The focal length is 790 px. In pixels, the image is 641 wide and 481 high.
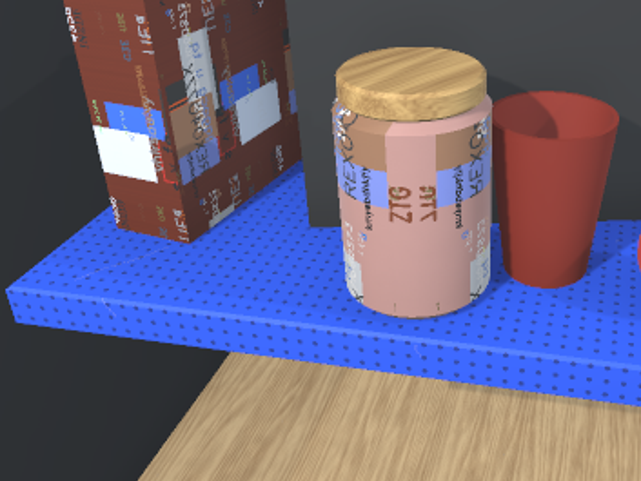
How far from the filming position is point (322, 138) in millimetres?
508

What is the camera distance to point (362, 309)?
458mm

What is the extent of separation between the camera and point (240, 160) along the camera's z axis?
0.567m

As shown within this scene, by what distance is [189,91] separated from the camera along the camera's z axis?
50.6 cm

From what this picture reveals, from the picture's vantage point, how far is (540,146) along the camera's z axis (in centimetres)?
39.8

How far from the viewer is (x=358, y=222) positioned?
16.65 inches

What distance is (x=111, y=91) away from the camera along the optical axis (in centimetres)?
50.4

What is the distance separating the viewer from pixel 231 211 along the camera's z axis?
0.570 metres

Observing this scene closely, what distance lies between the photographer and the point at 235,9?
52.6 cm
